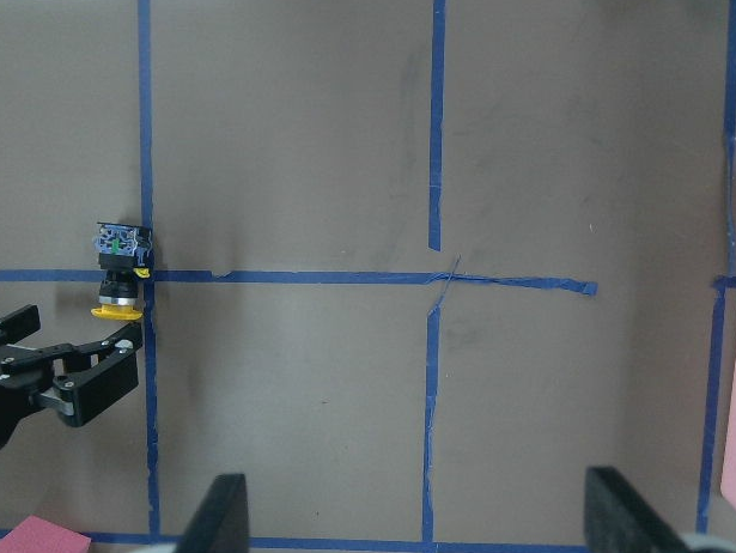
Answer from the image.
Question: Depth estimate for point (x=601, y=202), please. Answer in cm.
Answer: 45.2cm, roughly.

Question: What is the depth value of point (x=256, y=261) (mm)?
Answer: It's about 469mm away.

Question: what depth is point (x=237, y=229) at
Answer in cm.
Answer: Its depth is about 46.7cm.

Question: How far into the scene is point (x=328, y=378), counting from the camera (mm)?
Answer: Approximately 476mm.

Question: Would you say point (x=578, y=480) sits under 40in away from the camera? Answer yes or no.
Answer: Yes

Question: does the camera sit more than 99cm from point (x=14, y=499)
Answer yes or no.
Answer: No

